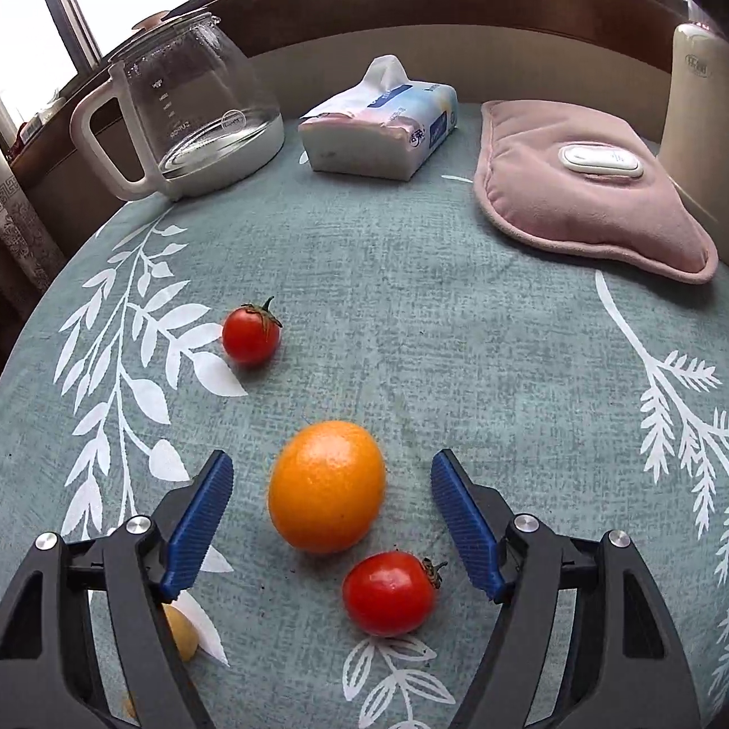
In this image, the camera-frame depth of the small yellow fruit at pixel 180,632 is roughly 93 mm.
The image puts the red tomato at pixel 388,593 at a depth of 82 mm.
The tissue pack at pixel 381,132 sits 195 mm from the camera.
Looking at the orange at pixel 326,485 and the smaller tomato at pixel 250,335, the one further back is the smaller tomato.
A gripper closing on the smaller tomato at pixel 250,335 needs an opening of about 29 mm.
